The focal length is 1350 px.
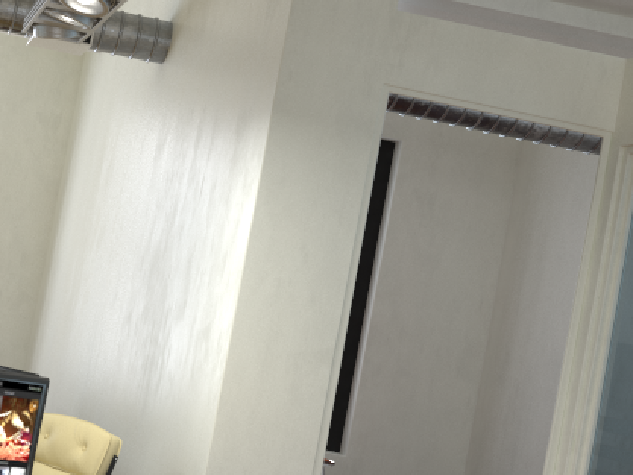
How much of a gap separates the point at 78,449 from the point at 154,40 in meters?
3.74

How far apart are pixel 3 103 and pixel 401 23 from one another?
704 cm

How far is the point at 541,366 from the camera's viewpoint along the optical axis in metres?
13.9

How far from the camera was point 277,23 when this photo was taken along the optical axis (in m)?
7.28

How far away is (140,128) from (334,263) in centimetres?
346

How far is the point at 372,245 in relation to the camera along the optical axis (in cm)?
1486

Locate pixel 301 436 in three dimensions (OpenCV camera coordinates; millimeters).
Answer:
(-85, 1003, 7070)

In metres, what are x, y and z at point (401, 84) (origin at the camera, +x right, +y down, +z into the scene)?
(0.41, -0.79, 7.28)

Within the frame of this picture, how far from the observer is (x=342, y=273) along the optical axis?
23.5 ft

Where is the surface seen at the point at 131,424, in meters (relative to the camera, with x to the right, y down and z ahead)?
(-1.14, 1.19, 8.58)

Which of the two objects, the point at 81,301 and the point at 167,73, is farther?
the point at 81,301

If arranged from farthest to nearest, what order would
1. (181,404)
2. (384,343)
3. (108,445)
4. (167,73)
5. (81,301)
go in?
(384,343)
(81,301)
(167,73)
(181,404)
(108,445)

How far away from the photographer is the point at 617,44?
433 inches

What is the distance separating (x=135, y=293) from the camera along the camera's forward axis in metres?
9.20

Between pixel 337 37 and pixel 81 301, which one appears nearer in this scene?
pixel 337 37

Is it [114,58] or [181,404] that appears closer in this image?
[181,404]

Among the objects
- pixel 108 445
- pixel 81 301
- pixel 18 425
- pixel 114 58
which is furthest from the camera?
pixel 114 58

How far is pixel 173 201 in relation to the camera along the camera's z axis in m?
8.69

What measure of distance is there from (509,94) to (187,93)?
2.30 meters

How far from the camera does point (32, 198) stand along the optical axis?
530 inches

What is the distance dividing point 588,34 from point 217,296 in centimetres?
461

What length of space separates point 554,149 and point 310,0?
25.5ft

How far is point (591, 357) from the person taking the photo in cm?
747
